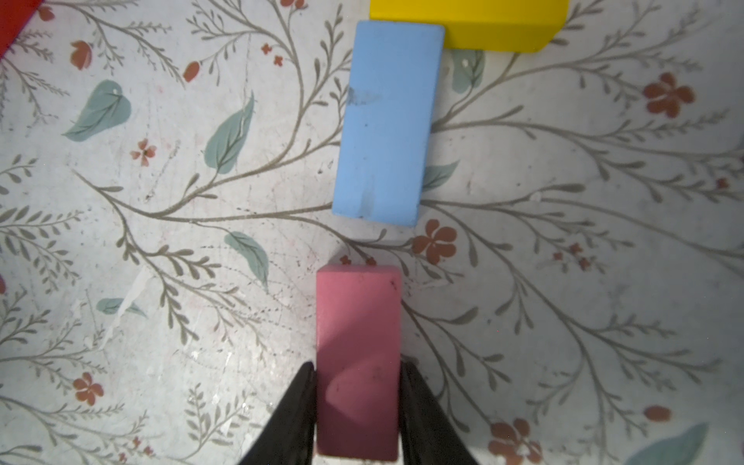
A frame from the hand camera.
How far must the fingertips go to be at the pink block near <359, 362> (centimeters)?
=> 1.3
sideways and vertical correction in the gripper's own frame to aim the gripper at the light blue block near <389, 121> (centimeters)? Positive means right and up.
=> 0.8, 7.9
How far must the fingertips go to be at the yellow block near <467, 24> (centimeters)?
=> 11.7
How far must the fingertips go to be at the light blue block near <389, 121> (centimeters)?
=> 8.4
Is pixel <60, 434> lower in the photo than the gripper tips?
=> yes
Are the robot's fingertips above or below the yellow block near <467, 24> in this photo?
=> below
